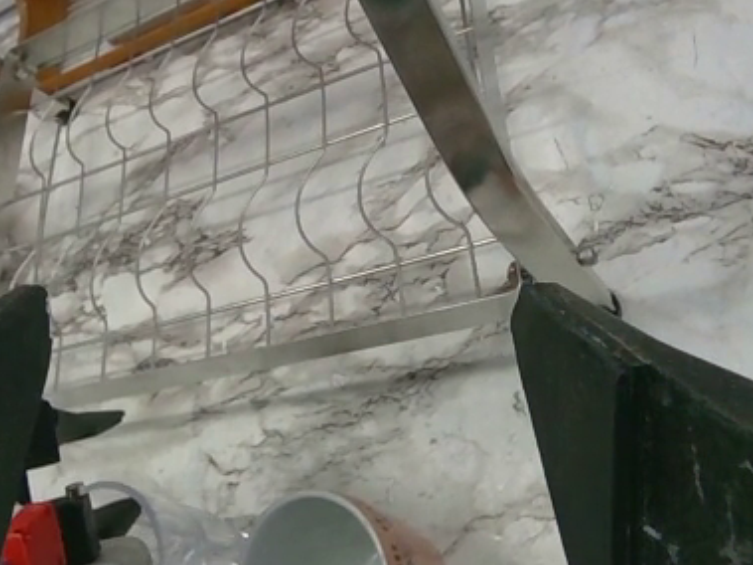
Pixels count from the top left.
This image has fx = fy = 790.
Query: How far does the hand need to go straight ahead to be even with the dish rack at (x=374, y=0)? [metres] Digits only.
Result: 0.110
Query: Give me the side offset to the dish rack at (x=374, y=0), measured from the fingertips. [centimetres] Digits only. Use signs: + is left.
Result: -2.5
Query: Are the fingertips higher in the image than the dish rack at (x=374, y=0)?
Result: no
